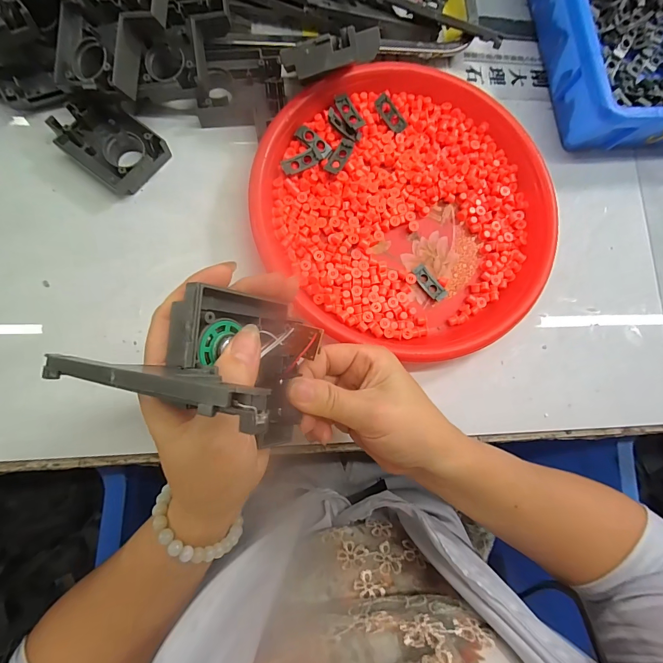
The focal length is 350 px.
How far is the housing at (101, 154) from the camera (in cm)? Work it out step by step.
Edges: (66, 104), (155, 174)
True size: about 9.2 cm
Size in the image = sqrt((155 - 66)^2 + (174 - 104)^2) = 113 px
Distance from the camera = focal length * true size / size in the image = 350 * 9.2 / 113 = 28.5 cm
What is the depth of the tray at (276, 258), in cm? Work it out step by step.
Edges: (248, 212), (558, 212)
True size: about 26.5 cm
Size in the image = 558 - 248 = 310 px
Distance from the camera = focal length * true size / size in the image = 350 * 26.5 / 310 = 29.9 cm
